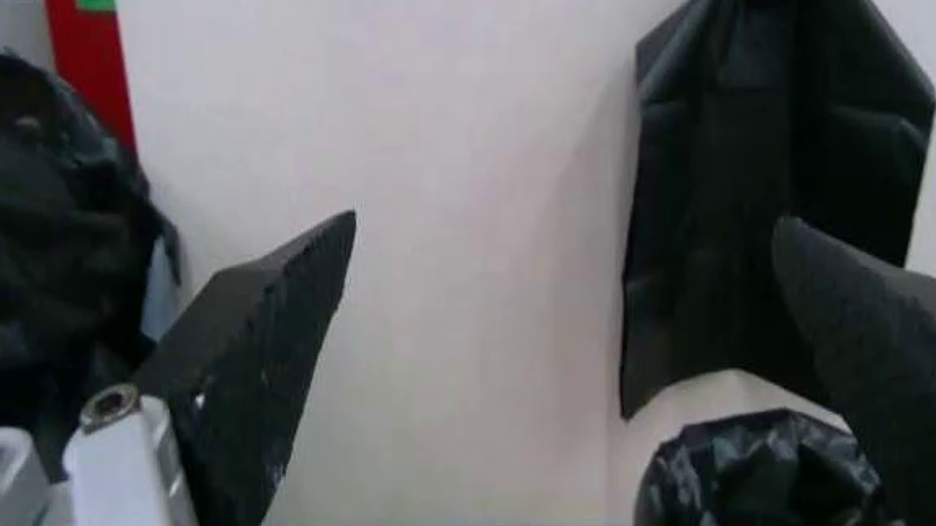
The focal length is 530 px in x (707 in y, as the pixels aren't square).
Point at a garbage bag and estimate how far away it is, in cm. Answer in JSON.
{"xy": [786, 102], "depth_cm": 51.1}
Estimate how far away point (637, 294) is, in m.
0.494
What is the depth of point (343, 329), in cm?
55.4
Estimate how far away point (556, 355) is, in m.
0.578
